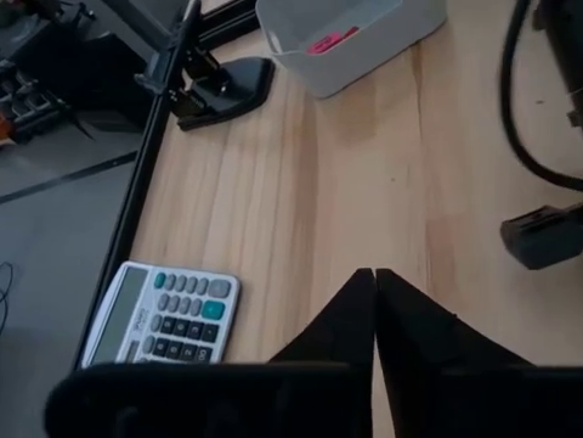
The calculator relative to the end effector axis, up/down, as seen from the wrist camera? [millimetres] Use signs: + is up. -169
If the hand keeps moving straight where it points, how far until the fingertips are level with the calculator? [millimetres] 251
left or right of the gripper, the calculator? left
